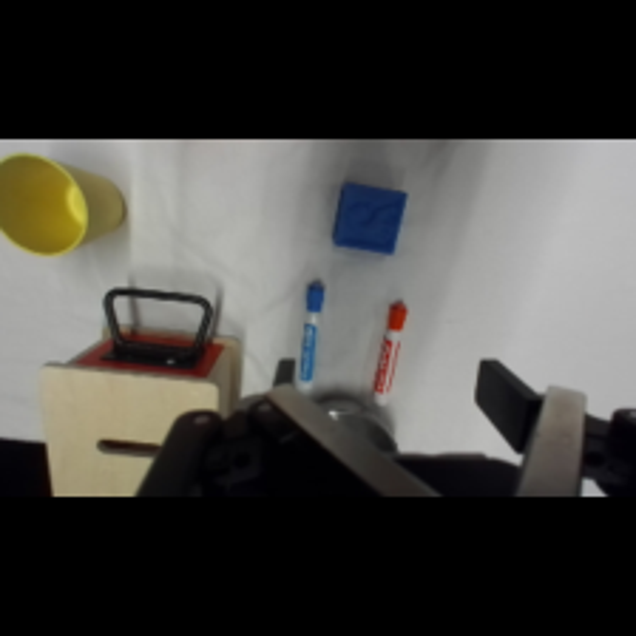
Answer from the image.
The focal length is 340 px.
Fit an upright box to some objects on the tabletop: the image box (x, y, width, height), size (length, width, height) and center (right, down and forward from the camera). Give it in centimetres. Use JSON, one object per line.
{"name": "blue marker", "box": [298, 281, 26, 111], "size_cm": [12.7, 1.7, 1.8], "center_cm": [-0.8, 2.3, 37.7]}

